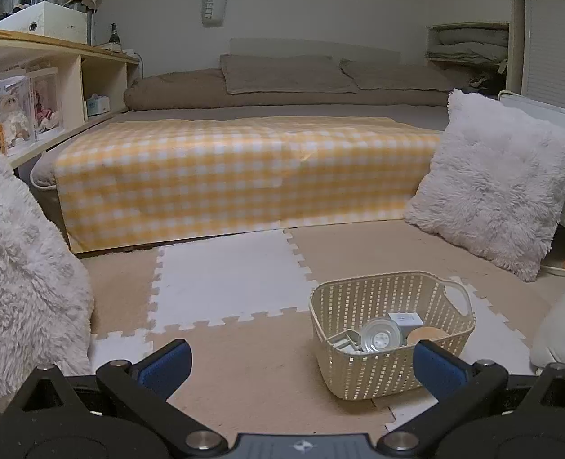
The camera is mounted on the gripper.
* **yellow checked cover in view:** YES
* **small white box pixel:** (x=407, y=319)
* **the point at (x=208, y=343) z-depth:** 17.9 inches
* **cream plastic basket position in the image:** (x=393, y=375)
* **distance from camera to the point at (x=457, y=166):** 26.7 inches
